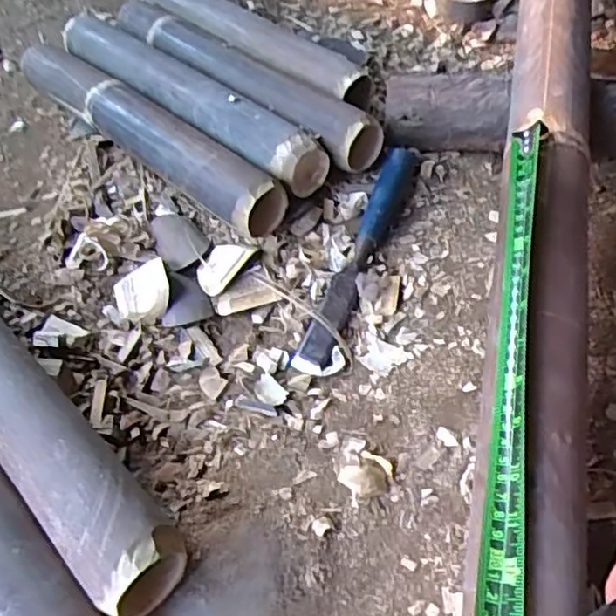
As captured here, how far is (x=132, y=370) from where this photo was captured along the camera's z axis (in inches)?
19.28

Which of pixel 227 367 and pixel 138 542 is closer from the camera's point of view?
pixel 138 542

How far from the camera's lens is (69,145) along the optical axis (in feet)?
2.192

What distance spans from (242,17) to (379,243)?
0.320m

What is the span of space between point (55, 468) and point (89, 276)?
0.217m

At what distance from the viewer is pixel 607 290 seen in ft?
1.644

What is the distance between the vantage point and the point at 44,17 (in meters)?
0.820

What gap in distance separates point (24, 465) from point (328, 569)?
19.5 centimetres

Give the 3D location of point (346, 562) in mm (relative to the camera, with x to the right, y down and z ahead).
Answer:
(24, 158, 393)

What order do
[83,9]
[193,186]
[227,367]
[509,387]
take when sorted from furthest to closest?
[83,9]
[193,186]
[227,367]
[509,387]

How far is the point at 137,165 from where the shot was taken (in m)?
0.620

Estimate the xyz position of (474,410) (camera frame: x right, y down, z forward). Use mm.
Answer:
(118, 73, 451)

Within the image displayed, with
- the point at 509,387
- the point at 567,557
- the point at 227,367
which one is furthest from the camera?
the point at 227,367

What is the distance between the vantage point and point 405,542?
40.1cm

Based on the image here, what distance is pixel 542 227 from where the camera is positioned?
1.381 ft

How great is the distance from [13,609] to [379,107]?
1.753 feet

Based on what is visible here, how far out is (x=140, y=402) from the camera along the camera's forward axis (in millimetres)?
476

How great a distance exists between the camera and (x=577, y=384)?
36.4 centimetres

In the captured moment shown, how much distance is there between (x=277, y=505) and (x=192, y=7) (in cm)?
56.8

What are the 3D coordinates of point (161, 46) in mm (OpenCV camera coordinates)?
(-156, -279, 676)

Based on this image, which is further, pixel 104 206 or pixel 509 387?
pixel 104 206

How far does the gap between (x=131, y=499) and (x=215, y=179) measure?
0.273m

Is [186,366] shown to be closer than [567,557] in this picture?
No
